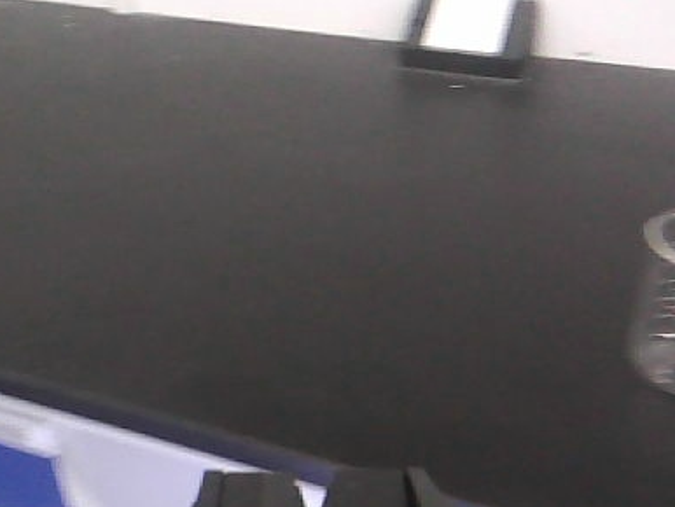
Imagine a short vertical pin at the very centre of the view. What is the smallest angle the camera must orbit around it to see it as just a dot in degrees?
58°
